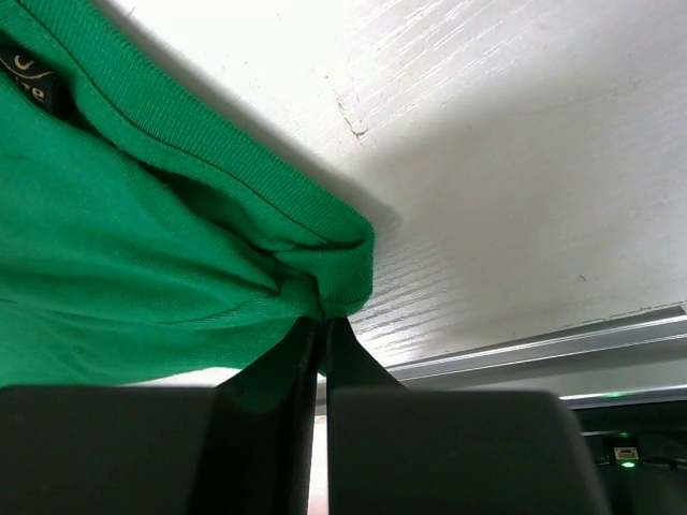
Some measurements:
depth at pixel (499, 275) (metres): 0.117
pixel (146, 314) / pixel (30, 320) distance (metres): 0.077
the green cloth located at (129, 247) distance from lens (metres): 0.127
